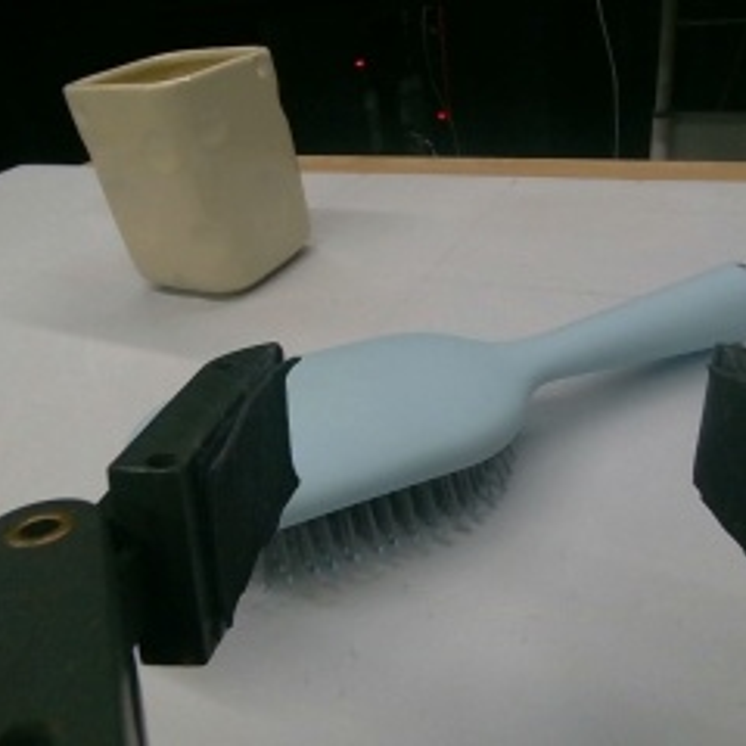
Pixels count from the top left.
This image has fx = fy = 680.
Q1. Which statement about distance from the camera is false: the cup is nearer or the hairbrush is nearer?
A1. The cup is nearer

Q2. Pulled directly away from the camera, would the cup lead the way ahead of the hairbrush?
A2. Yes

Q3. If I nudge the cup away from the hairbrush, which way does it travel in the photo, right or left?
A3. Left

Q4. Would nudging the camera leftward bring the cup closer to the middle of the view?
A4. Yes

